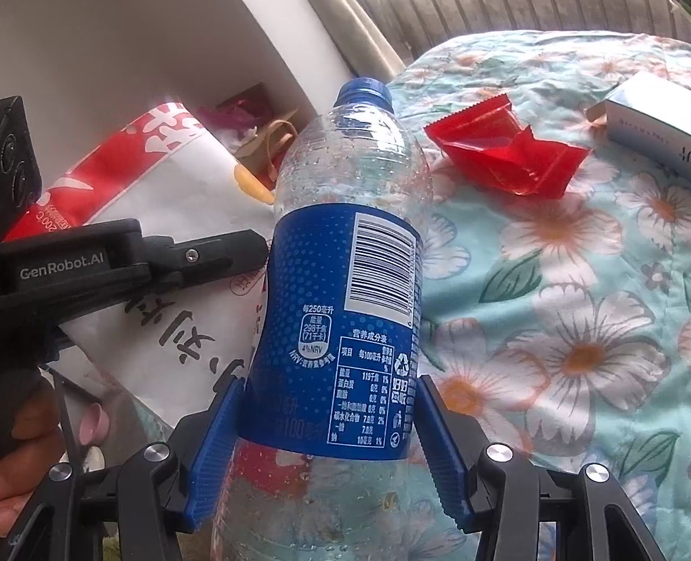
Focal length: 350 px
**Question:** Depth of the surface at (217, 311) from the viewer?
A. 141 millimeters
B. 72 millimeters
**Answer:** A

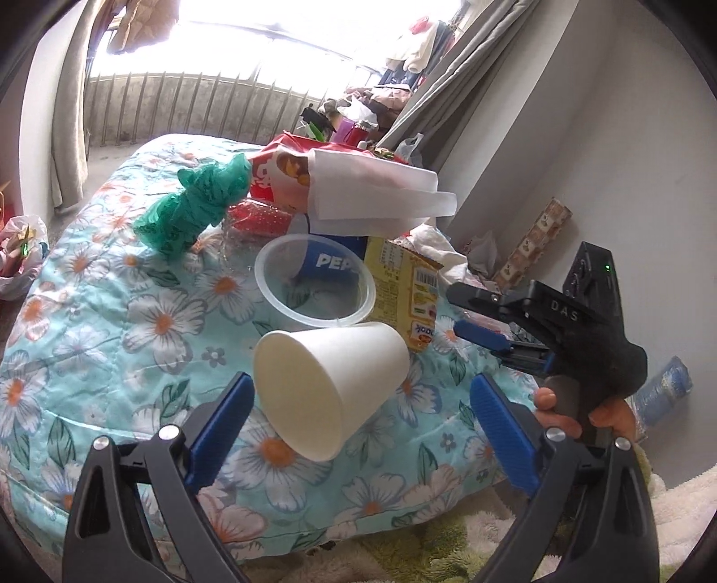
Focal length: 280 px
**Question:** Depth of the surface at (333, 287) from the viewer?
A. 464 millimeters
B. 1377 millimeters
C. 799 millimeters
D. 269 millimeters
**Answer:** D

